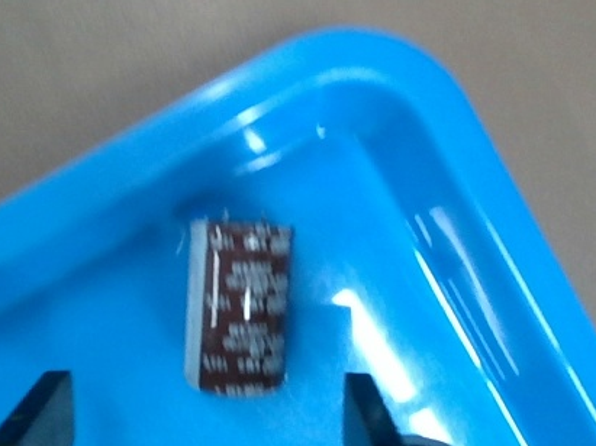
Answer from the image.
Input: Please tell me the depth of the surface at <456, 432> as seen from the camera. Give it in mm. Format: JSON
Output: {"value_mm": 186}
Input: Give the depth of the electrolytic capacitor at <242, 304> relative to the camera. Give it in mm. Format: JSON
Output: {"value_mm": 145}
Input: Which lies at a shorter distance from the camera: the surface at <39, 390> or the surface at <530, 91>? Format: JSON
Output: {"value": "surface at <39, 390>"}
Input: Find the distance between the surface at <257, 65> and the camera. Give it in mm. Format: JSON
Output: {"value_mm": 142}
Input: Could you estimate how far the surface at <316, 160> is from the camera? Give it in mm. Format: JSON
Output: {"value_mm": 175}
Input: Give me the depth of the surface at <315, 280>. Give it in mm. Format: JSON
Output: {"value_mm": 177}
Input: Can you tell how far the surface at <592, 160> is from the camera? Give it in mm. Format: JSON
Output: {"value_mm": 191}
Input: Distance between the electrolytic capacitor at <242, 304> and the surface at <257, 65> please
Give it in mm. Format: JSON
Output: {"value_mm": 62}
